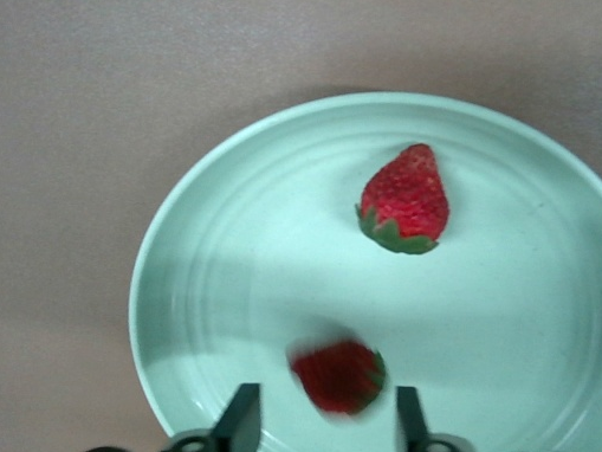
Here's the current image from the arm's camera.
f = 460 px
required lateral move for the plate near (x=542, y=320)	Right.
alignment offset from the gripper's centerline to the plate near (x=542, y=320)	Right: 8.5 cm; up: 3.4 cm.
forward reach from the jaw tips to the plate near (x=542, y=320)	2.3 cm.
